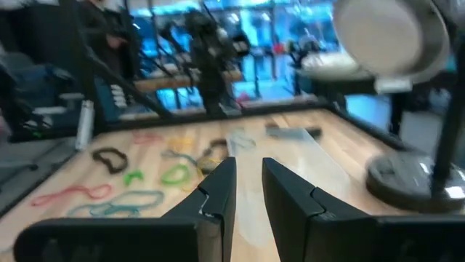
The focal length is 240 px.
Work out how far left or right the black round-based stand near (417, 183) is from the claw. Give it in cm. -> About 25.0 cm to the right, I think.
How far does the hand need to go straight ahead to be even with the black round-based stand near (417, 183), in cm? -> 18.6 cm more.
